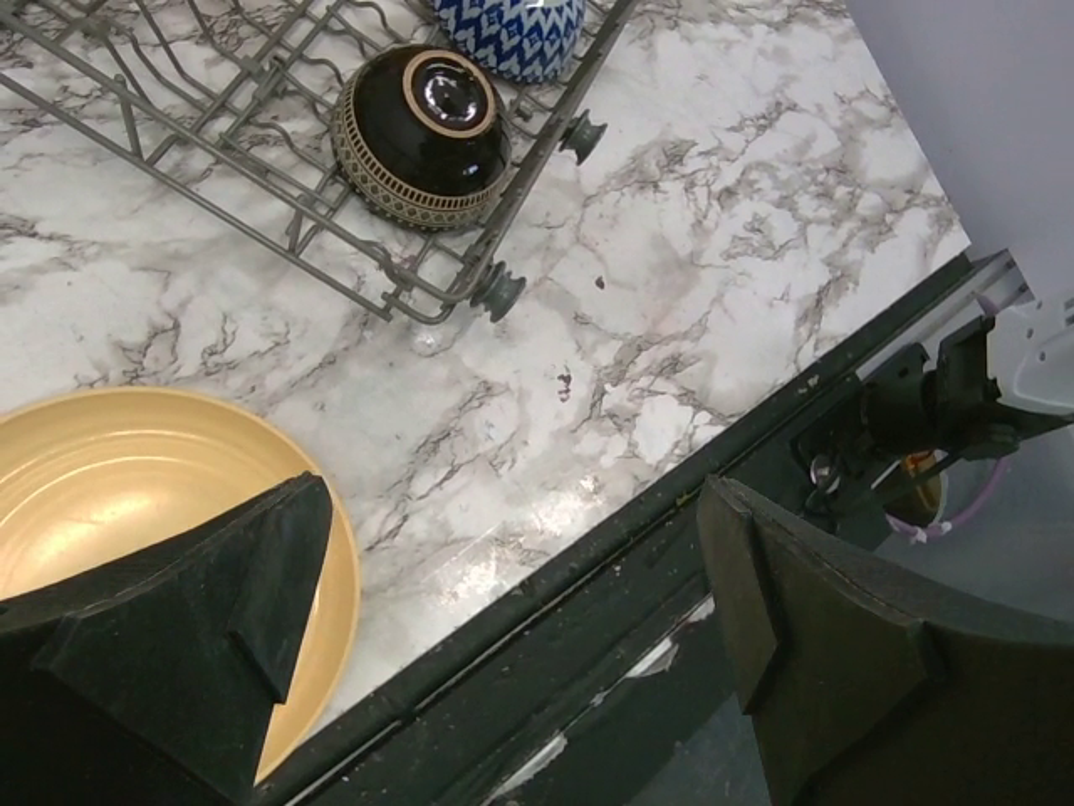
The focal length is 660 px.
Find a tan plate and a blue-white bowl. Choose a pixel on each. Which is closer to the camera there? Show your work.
Tan plate: at (109, 471), depth ≈ 31.2 cm
Blue-white bowl: at (524, 41), depth ≈ 43.4 cm
Compare the depths: 31.2 < 43.4
Answer: tan plate
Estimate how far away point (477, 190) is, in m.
0.39
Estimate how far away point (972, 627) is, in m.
0.07
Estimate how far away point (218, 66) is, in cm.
38.3
